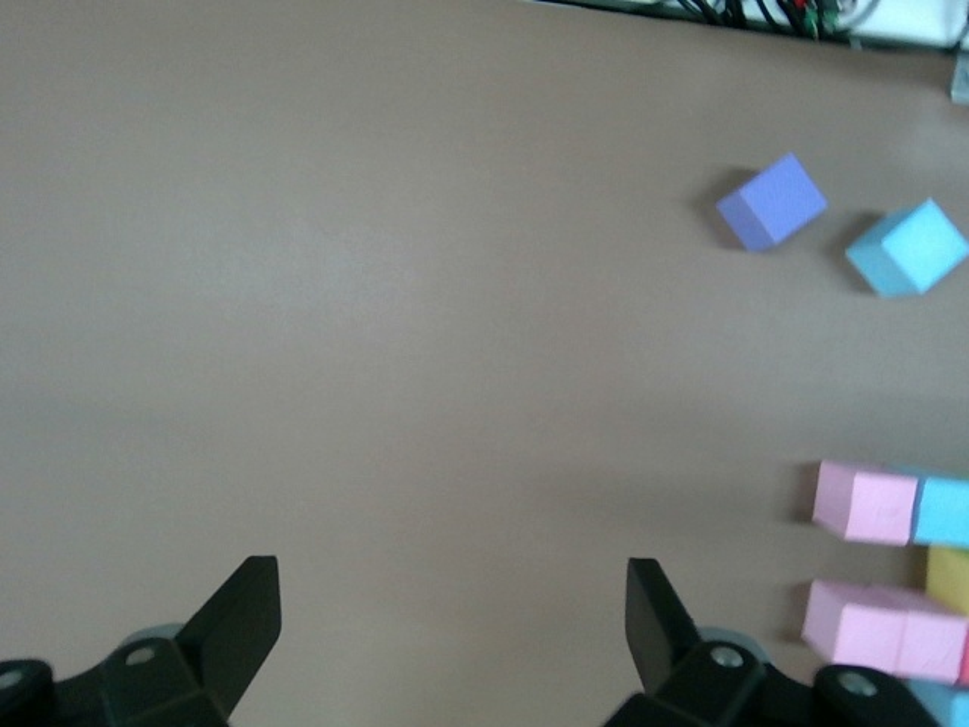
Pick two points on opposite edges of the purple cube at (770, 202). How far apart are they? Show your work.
Real size ≈ 6.2 cm
Edges: (754, 178), (792, 233)
Size in the image = sqrt((792 - 754)^2 + (233 - 178)^2) = 67 px
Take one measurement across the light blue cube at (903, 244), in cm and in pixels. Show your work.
Real size ≈ 7.8 cm
Edges: (883, 220), (935, 283)
Size in the image = sqrt((935 - 883)^2 + (283 - 220)^2) = 82 px
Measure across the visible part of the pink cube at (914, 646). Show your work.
Real size ≈ 8.5 cm
Edges: (909, 677), (923, 594)
Size in the image = sqrt((923 - 909)^2 + (677 - 594)^2) = 84 px
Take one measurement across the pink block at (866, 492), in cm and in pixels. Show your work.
Real size ≈ 7.4 cm
Edges: (860, 540), (870, 465)
Size in the image = sqrt((870 - 860)^2 + (540 - 465)^2) = 76 px
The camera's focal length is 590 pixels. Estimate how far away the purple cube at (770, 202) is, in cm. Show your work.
Depth = focal length * real size / size in the image = 590 * 6.2 / 67 = 54.6 cm
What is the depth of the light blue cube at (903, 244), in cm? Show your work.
Depth = focal length * real size / size in the image = 590 * 7.8 / 82 = 56.1 cm
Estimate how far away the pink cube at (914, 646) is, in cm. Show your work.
Depth = focal length * real size / size in the image = 590 * 8.5 / 84 = 59.7 cm
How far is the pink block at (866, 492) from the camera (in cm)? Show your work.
Depth = focal length * real size / size in the image = 590 * 7.4 / 76 = 57.4 cm
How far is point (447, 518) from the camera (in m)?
0.626
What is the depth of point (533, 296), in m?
0.611
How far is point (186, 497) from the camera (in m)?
0.630
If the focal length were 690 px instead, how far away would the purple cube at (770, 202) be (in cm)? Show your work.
Depth = focal length * real size / size in the image = 690 * 6.2 / 67 = 63.9 cm
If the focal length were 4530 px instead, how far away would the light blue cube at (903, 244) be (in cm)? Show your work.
Depth = focal length * real size / size in the image = 4530 * 7.8 / 82 = 430.9 cm
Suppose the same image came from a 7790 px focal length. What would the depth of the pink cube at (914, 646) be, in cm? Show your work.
Depth = focal length * real size / size in the image = 7790 * 8.5 / 84 = 788.3 cm
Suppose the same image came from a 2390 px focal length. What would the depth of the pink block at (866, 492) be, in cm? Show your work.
Depth = focal length * real size / size in the image = 2390 * 7.4 / 76 = 232.7 cm
